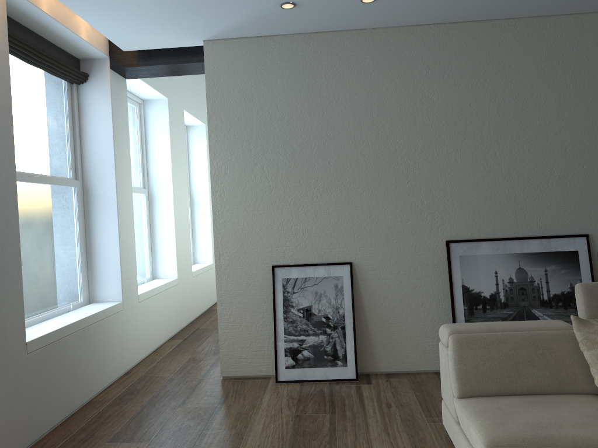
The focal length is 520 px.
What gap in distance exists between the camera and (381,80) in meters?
4.47

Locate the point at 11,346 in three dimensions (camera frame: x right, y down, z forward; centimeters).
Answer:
(-179, 77, 323)

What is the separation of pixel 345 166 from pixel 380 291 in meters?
1.13

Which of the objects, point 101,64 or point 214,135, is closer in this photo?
point 214,135

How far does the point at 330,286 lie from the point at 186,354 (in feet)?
6.40

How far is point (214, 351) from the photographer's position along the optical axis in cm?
555

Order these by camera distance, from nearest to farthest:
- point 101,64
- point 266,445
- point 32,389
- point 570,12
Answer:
1. point 266,445
2. point 32,389
3. point 570,12
4. point 101,64

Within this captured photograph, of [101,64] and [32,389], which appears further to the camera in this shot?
[101,64]

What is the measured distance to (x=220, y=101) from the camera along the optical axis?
456 centimetres

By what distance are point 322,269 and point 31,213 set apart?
2401 mm

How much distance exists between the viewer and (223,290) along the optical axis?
4594 millimetres

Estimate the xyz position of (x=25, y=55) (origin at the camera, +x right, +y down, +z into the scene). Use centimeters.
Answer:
(-210, -130, 398)

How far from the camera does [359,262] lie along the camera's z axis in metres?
4.51

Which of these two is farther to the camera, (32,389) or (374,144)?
(374,144)

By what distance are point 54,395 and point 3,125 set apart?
1.90 m

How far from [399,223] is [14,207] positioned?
9.62 feet

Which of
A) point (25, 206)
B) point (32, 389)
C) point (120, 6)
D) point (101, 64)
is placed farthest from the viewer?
point (101, 64)

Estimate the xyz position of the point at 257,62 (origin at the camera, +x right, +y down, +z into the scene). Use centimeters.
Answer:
(-36, -141, 453)

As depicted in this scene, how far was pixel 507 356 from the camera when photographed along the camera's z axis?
286cm

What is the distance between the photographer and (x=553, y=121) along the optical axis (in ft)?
14.4

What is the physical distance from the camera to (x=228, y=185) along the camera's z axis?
15.0 feet

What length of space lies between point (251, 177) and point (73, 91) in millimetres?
1922

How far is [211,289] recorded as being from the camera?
848 cm
